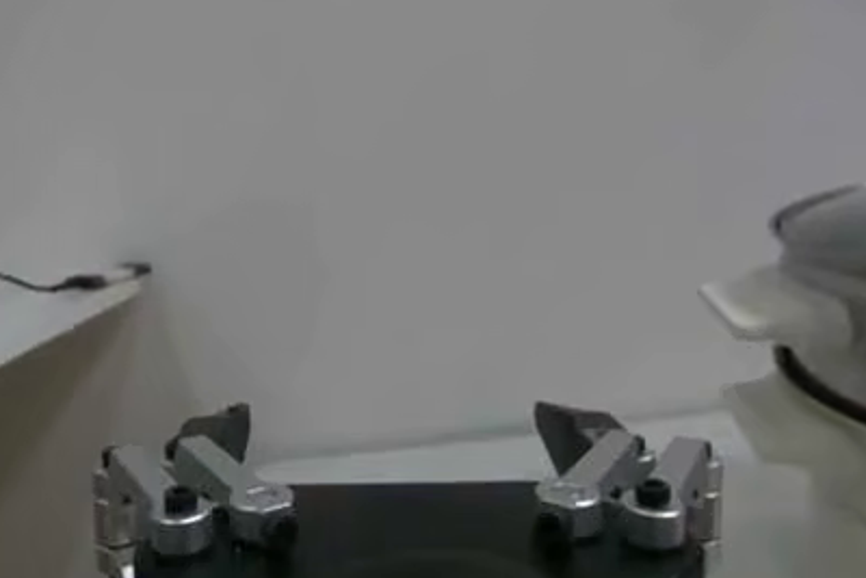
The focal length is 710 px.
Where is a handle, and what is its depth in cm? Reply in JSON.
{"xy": [767, 308], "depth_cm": 32.5}
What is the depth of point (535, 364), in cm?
68.8
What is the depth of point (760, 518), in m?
0.490
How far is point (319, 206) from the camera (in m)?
0.691
